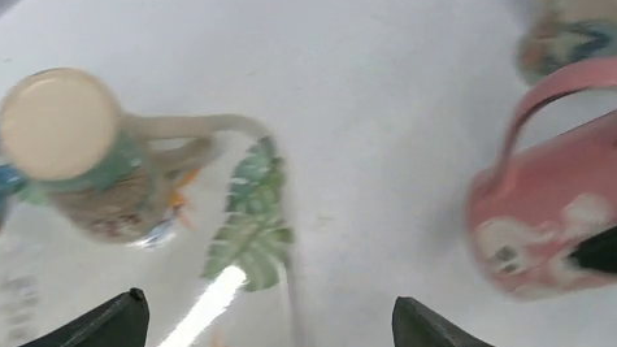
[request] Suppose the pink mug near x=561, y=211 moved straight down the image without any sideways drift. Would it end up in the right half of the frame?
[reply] yes
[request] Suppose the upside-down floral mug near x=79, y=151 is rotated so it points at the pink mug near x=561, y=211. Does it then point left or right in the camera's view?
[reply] right
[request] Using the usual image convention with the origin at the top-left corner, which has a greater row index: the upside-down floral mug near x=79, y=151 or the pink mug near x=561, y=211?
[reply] the pink mug
